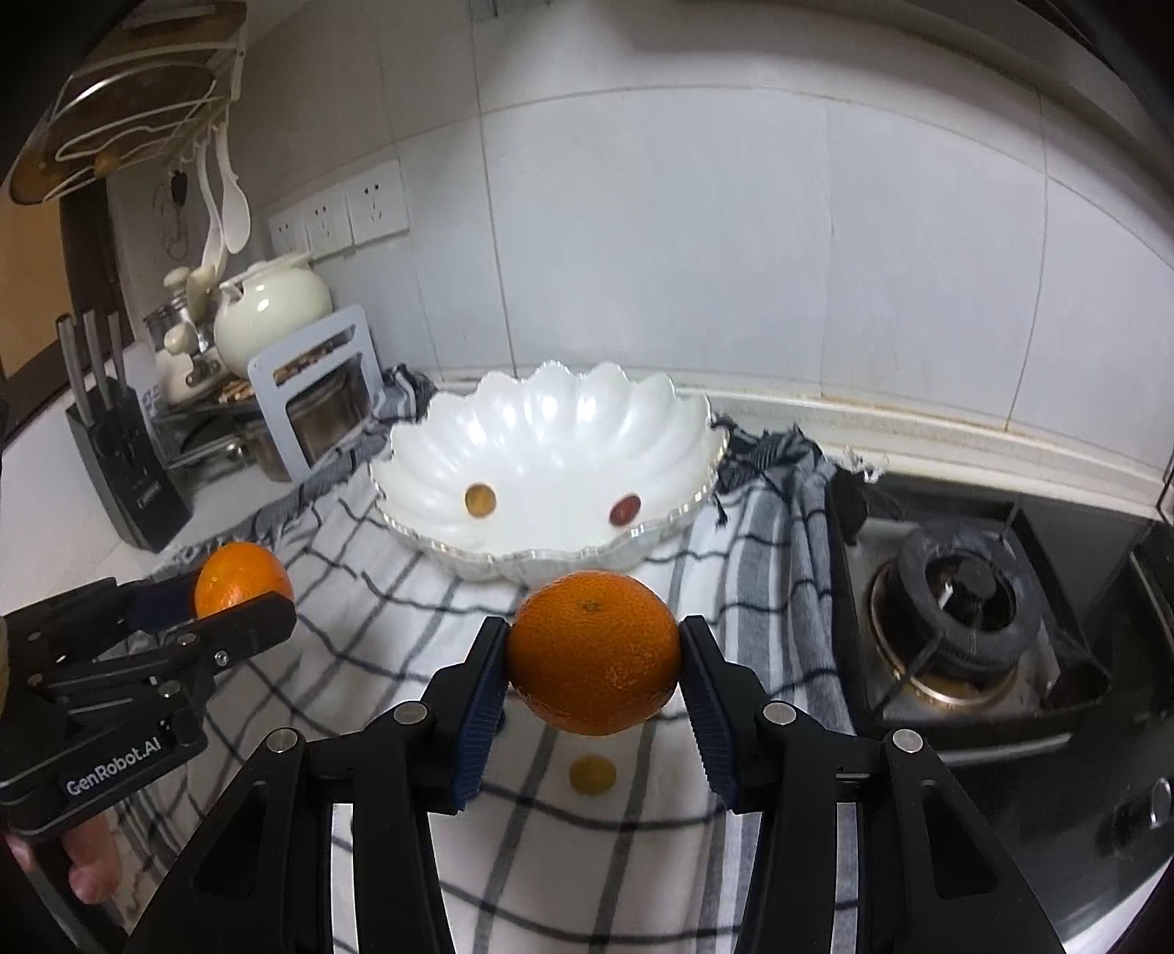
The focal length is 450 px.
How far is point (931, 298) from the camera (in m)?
0.32
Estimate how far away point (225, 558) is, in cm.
12.7
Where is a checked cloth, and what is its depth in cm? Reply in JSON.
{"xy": [646, 866], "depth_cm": 16.3}
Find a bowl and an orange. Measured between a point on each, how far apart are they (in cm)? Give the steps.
Bowl: at (560, 445), depth ≈ 44.4 cm
Orange: at (593, 647), depth ≈ 10.2 cm
Gap in the image plane ≈ 9.7 cm
Depth gap = 44.4 − 10.2 = 34.2 cm
Straight-line distance = √(gap in the image plane² + depth gap²) = √(9.7² + 34.2²) = 35.5 cm
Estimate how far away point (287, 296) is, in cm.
37.7
